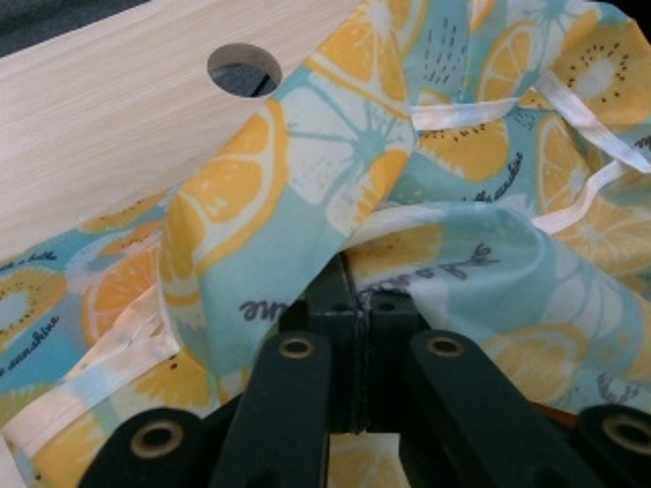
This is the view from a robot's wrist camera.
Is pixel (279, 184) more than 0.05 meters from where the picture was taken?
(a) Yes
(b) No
(a) Yes
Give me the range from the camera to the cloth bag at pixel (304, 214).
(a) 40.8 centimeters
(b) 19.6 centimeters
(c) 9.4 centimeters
(c) 9.4 centimeters
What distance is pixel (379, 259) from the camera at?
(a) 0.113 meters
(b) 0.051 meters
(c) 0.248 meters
(a) 0.113 meters
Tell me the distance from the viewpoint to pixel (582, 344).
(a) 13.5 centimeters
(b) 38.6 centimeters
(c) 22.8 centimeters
(a) 13.5 centimeters
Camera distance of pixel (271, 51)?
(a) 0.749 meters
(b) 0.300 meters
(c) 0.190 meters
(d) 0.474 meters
(b) 0.300 meters
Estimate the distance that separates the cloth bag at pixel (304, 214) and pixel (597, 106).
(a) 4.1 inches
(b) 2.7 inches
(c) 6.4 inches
(c) 6.4 inches
